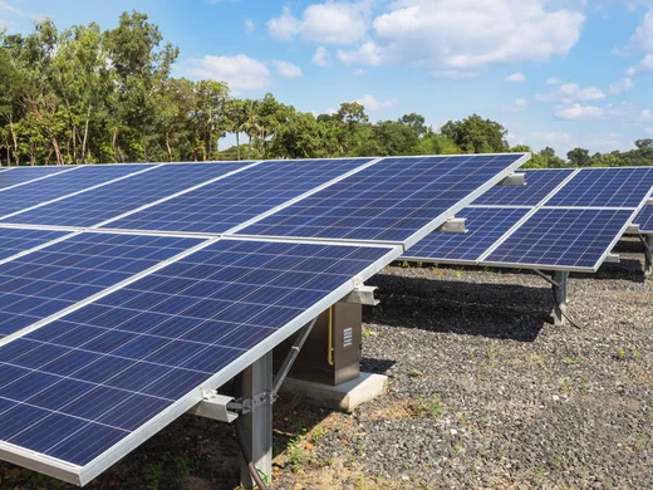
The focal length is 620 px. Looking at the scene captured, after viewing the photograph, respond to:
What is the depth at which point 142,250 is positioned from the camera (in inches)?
336

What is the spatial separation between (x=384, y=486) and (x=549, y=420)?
10.3ft

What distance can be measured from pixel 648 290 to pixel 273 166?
12.6 meters

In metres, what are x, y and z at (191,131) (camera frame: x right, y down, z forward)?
(-15.17, -12.79, 70.84)

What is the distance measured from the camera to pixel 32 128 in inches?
2123

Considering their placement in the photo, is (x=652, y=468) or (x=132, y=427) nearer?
(x=132, y=427)

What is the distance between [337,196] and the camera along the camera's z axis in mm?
10007

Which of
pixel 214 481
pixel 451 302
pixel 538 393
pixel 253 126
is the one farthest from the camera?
pixel 253 126

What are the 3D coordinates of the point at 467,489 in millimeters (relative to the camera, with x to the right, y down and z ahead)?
(1640, 2835, 7205)

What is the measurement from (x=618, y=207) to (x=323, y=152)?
53.0 m

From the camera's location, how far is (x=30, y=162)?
197 ft

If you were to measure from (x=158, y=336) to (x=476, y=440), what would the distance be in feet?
15.7

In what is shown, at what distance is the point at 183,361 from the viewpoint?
17.7ft

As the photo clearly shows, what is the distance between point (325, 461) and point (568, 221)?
12384 millimetres

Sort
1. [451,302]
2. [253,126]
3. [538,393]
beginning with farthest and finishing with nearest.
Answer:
[253,126] → [451,302] → [538,393]

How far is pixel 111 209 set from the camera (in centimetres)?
1144

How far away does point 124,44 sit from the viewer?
6640 centimetres

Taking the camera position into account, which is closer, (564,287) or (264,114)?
(564,287)

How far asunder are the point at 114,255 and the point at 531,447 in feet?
20.0

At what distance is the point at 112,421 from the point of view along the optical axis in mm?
4592

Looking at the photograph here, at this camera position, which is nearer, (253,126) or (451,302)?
(451,302)

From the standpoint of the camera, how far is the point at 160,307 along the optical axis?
257 inches

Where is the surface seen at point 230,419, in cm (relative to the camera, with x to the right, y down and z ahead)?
(-77, 139, 503)
